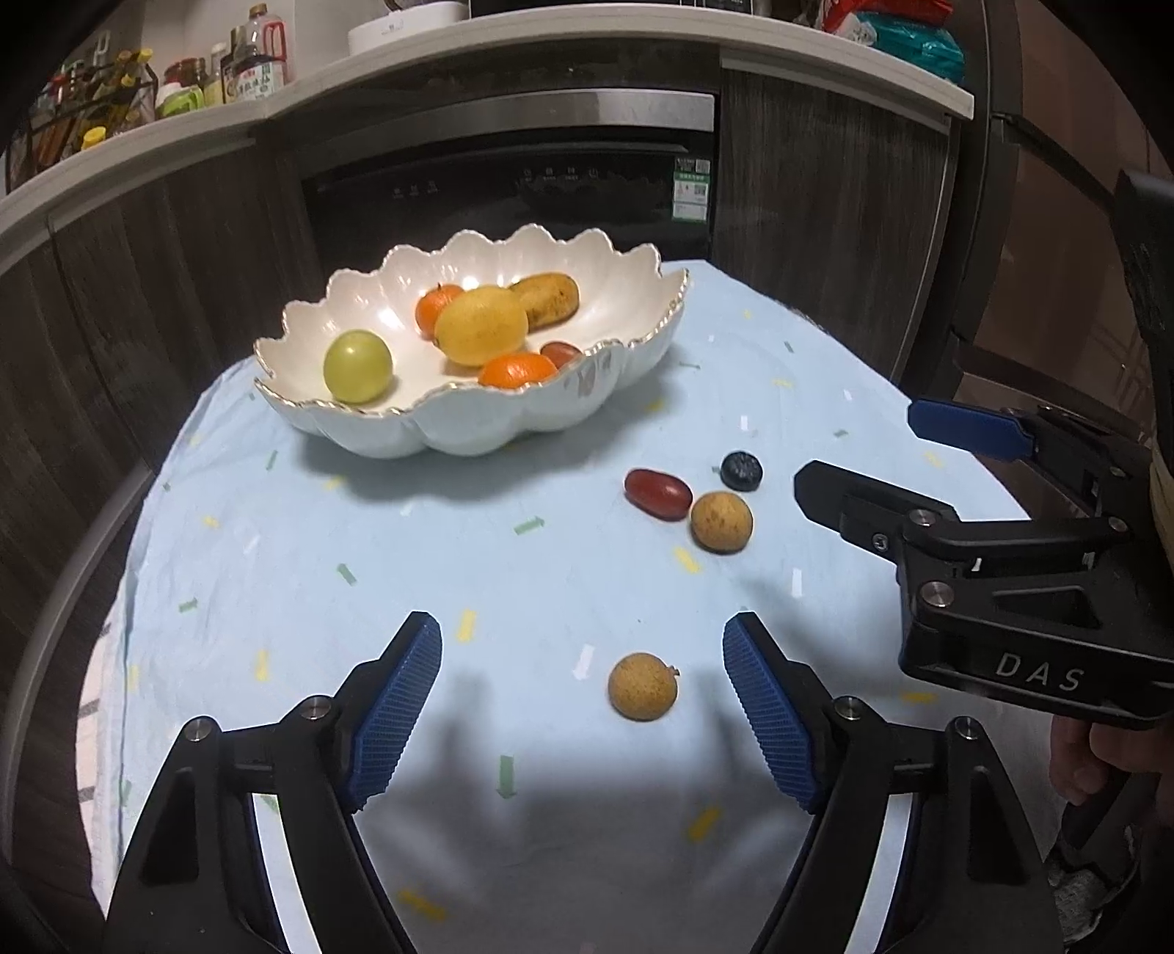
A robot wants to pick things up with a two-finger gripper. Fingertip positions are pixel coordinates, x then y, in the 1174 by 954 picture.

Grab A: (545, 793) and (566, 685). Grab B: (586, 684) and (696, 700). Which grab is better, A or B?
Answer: B

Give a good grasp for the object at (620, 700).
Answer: [[578, 678], [703, 704]]

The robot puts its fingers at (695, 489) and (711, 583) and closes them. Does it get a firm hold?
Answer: No

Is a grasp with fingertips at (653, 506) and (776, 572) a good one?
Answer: No

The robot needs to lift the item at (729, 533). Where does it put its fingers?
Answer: [[676, 535], [761, 528]]

